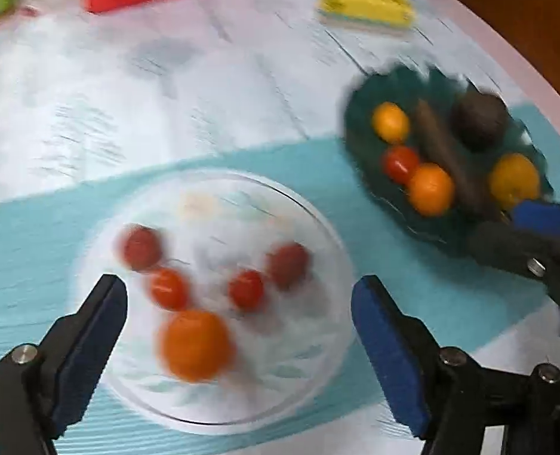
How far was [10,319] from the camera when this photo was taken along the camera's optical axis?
0.708 ft

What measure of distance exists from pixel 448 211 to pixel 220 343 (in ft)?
0.72

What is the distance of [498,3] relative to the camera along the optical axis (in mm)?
1470

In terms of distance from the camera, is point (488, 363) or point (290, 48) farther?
point (290, 48)

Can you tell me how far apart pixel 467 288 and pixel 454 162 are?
0.11 meters

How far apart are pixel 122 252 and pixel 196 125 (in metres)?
0.15

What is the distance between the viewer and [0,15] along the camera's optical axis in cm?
41.1

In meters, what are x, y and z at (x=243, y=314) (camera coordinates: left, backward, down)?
(0.024, -0.247, 0.060)

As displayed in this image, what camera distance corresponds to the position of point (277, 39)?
419mm

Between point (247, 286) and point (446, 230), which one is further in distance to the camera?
point (446, 230)

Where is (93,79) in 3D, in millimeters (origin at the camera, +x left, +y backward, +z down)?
(210, -352, -166)

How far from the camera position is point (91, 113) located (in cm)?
32.5

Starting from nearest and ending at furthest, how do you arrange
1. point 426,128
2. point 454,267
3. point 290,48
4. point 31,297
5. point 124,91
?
point 31,297
point 454,267
point 426,128
point 124,91
point 290,48

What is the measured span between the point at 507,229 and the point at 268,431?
179mm

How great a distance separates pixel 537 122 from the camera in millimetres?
407

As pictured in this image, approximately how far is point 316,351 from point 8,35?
604 mm

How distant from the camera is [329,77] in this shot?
1.275 feet

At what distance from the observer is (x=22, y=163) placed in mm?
285

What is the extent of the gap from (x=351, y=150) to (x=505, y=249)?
189 mm

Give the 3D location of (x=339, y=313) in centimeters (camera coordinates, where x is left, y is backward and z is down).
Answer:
(-4.3, -25.6, 6.2)

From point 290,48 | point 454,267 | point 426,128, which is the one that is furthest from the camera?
point 290,48

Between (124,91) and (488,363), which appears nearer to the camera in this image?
(488,363)

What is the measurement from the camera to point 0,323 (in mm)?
212
